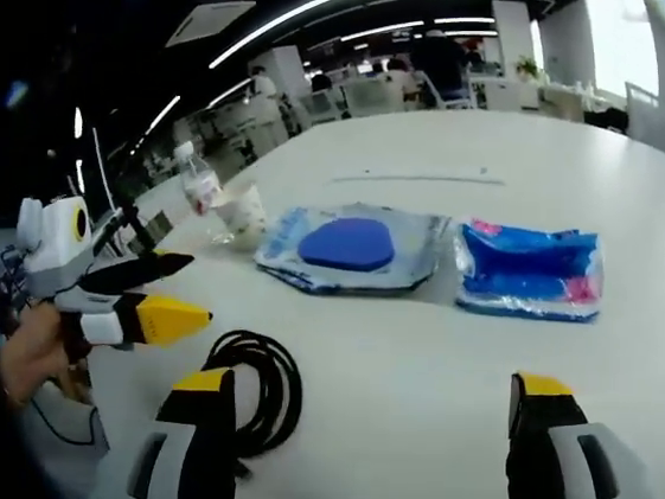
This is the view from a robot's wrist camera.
Along the optical axis, point (394, 56) is offset behind point (452, 103) by 0.47 m.
The distance from point (490, 288) to point (299, 70) is 5.86 m.
The distance of point (242, 191) from point (382, 464) is about 0.35 m.
Between point (299, 70) and point (382, 464), the nearer to the camera turns out to be point (382, 464).
Of point (174, 183) and point (242, 191), the lower depth value goes to point (242, 191).
The estimated depth of point (490, 288) from the camera is 0.17 m.
